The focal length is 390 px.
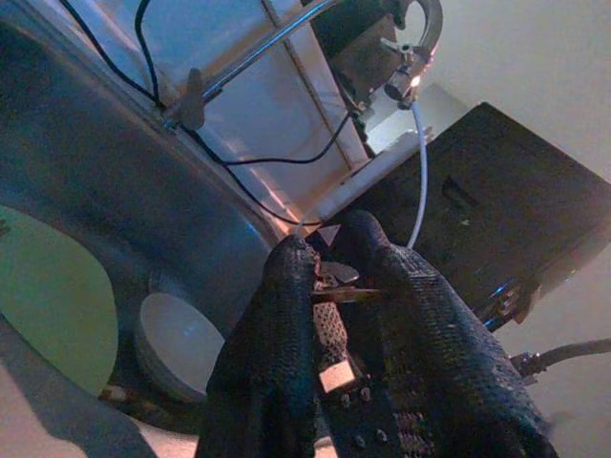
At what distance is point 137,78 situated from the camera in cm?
47.8

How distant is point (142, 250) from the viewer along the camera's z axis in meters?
0.549

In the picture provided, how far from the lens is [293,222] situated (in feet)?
2.592

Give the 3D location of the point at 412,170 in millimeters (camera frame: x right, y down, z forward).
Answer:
(180, -110, 693)

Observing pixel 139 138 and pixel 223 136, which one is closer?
pixel 139 138

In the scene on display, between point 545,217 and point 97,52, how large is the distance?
0.638 metres

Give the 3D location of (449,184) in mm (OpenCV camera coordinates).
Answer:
(227, -78, 643)

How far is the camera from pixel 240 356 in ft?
0.215

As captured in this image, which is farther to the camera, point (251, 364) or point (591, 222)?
point (591, 222)

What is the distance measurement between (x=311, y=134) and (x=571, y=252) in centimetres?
45.5

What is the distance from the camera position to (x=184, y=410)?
460mm

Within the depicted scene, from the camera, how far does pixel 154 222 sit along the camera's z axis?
1.753ft

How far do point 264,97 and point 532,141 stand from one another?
440 mm

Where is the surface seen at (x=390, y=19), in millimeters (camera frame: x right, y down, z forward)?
(137, -375, 674)

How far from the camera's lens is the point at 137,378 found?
0.431 meters

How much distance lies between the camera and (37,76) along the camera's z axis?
1.118 feet

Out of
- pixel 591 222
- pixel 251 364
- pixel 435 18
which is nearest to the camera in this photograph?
pixel 251 364

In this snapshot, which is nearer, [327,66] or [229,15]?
[229,15]

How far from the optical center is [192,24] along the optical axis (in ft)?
1.548

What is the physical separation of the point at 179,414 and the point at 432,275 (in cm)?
46.0

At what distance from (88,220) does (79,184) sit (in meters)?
0.055

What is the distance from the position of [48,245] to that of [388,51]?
422 millimetres

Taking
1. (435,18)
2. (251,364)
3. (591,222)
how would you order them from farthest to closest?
(591,222) > (435,18) > (251,364)
